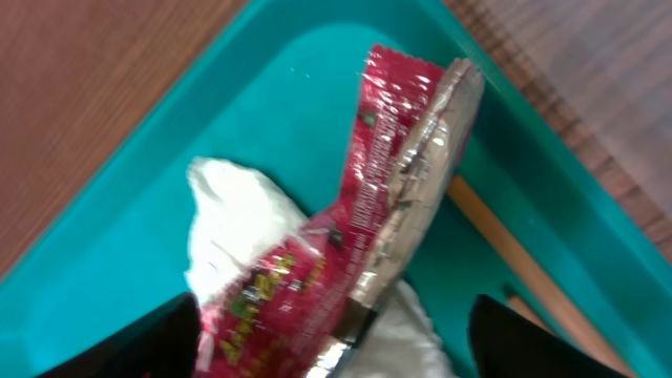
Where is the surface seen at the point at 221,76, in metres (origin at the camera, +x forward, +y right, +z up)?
(0.135, -0.045, 0.044)

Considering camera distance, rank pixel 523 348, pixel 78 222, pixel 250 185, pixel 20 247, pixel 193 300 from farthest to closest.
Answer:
pixel 20 247 > pixel 78 222 > pixel 250 185 > pixel 193 300 > pixel 523 348

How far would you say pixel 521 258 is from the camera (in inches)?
4.38

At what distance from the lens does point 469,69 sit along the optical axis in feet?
0.294

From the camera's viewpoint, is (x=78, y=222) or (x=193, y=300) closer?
(x=193, y=300)

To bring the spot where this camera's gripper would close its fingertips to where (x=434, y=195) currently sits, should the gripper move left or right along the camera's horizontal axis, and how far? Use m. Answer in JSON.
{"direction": "right", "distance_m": 0.026}

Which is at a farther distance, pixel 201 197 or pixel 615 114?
pixel 201 197

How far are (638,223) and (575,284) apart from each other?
26 millimetres

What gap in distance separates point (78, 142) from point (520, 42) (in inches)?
8.31

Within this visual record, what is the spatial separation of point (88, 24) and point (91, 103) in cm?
4.0

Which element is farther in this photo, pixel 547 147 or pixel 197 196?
pixel 197 196

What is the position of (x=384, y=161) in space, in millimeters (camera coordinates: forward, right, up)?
(94, 14, 7)

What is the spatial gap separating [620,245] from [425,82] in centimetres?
7.0

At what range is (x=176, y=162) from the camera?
15.6cm

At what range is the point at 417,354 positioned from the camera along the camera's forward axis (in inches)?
4.47

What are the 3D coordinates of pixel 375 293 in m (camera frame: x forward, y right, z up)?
(0.081, 0.010, -0.025)

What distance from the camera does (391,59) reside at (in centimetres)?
9.4

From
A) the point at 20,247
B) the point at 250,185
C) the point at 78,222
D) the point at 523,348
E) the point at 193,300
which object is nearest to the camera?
the point at 523,348

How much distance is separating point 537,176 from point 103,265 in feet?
0.661

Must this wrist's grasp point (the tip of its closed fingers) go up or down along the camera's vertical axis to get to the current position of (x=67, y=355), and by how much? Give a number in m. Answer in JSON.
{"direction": "down", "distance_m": 0.061}

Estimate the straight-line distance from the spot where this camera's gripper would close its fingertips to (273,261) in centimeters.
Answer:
3.0

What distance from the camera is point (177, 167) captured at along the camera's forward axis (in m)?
0.156

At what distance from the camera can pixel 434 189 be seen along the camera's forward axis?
8.5 centimetres

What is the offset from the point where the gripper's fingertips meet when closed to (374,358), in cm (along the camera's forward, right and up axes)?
(1.6, 1.4, -2.1)

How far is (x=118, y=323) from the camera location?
0.579 ft

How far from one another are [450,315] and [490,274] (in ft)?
0.067

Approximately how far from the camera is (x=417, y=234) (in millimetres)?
85
